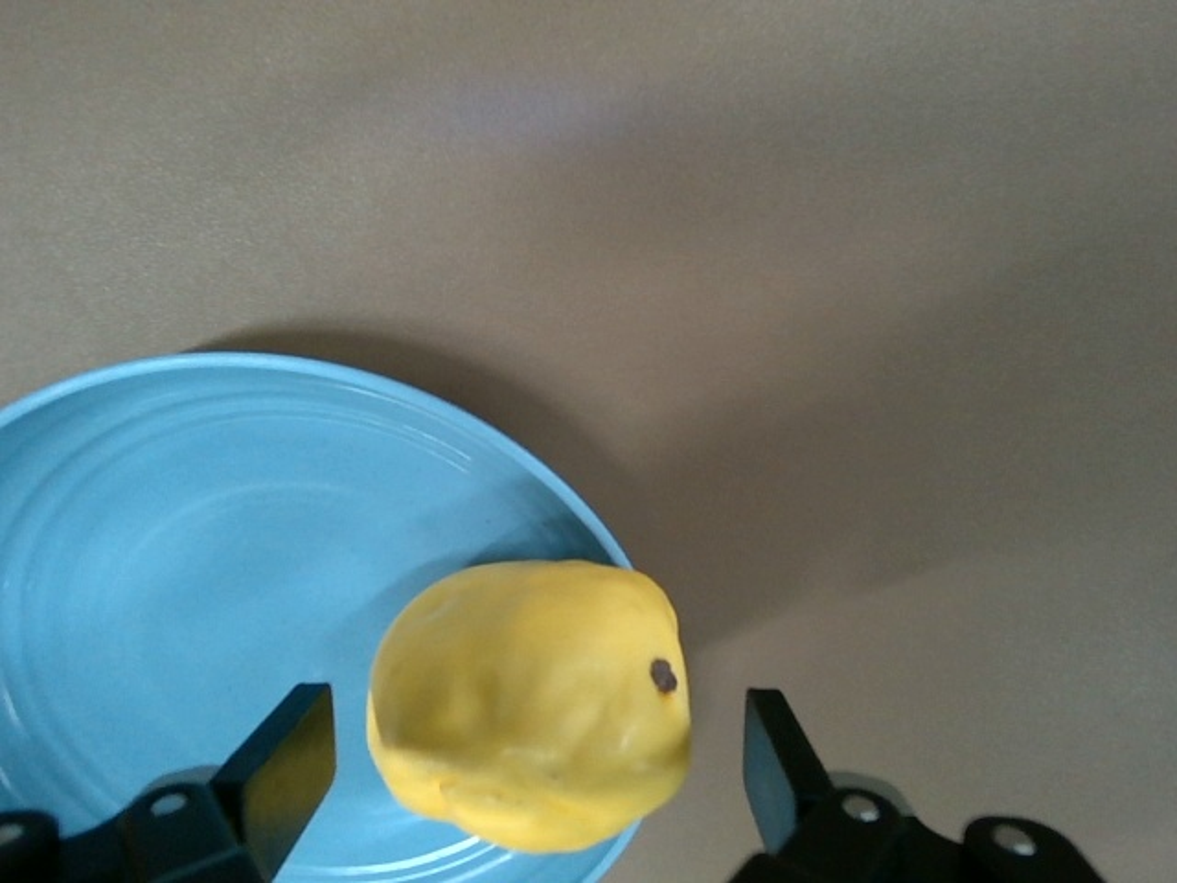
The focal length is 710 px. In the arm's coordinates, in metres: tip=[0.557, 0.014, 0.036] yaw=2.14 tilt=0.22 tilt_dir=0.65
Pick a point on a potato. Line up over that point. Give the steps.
Potato: at (532, 705)
Going straight down, the gripper lands at: (546, 703)
Error right in the image ~ -0.002 m
Error up in the image ~ 0.018 m
Image right, in the arm's axes = (cos(yaw), sin(yaw)) = (cos(2.14), sin(2.14)) = (-0.539, 0.842)
Image up, in the arm's axes = (-sin(yaw), cos(yaw)) = (-0.842, -0.539)
Move = error right * image right + error up * image up = -0.002 * (-0.539, 0.842) + 0.018 * (-0.842, -0.539) = (-0.014, -0.011) m
Goal = tip + move = (0.557, 0.014) + (-0.014, -0.011) = (0.543, 0.003) m
Distance to move = sqrt((-0.014)**2 + (-0.011)**2) = 0.018 m
Lined up before the move (within 0.02 m)? 0.018 < 0.02, so yes
